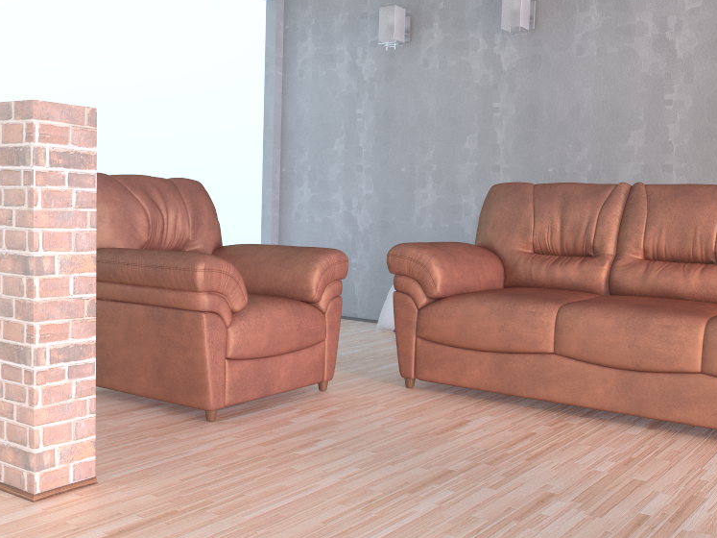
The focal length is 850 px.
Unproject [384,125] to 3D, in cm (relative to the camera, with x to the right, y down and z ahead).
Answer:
(18, -99, 589)

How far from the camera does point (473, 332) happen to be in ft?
11.8

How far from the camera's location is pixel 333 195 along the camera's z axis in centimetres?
615

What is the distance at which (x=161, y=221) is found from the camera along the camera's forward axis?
3.69 metres

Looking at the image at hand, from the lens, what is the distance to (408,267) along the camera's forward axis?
3.78m

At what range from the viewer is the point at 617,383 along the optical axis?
3277 millimetres

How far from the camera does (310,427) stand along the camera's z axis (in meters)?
3.11

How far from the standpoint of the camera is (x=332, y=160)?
20.2ft

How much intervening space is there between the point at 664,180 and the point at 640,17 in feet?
3.05

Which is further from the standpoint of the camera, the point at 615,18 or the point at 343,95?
the point at 343,95

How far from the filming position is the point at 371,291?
6001mm

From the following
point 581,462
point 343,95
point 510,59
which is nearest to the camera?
point 581,462

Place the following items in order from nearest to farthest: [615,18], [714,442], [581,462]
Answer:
1. [581,462]
2. [714,442]
3. [615,18]

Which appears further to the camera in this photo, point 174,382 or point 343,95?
point 343,95

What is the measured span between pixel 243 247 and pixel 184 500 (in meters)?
1.79

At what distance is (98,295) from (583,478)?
192 cm

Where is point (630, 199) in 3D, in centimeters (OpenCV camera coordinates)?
(127, -32, 401)

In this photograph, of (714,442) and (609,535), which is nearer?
(609,535)

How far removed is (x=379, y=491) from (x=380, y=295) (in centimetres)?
356

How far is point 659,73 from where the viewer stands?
4.84m

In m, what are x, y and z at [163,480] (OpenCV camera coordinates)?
(-0.57, 0.62, 2.45)

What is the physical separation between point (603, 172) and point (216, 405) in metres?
2.95

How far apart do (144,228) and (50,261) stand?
136 centimetres
